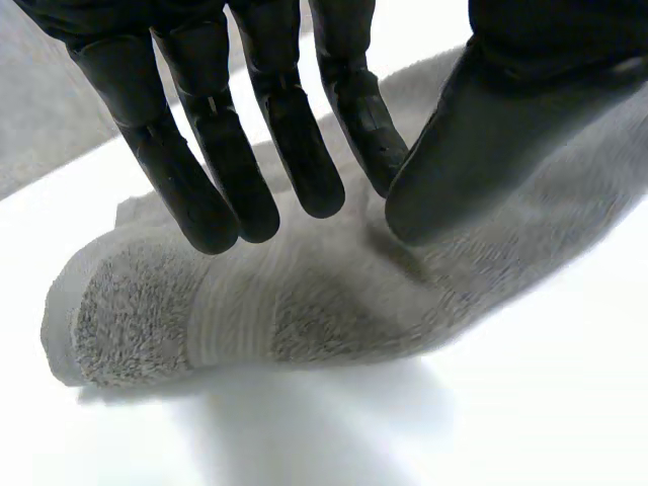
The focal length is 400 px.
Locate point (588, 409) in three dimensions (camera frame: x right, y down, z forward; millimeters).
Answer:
(126, 78, 188)

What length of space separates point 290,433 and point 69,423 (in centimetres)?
15.7

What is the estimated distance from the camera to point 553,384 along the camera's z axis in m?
0.199

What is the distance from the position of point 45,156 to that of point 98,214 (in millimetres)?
188

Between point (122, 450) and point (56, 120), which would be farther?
point (56, 120)

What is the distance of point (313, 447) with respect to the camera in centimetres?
20.9

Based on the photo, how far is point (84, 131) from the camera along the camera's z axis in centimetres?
56.8

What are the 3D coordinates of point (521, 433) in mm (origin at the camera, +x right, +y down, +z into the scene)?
(94, 90, 188)

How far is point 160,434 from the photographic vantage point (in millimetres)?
238

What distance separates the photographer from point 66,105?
544mm

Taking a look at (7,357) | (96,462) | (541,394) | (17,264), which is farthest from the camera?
(17,264)

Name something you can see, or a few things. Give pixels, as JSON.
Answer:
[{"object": "towel", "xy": [305, 303]}]

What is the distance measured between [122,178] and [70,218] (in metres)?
0.077

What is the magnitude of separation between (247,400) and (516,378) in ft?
0.499

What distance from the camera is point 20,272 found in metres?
0.396

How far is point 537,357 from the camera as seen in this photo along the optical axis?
20.9cm

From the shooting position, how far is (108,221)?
0.430 metres

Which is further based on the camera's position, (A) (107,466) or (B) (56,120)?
(B) (56,120)
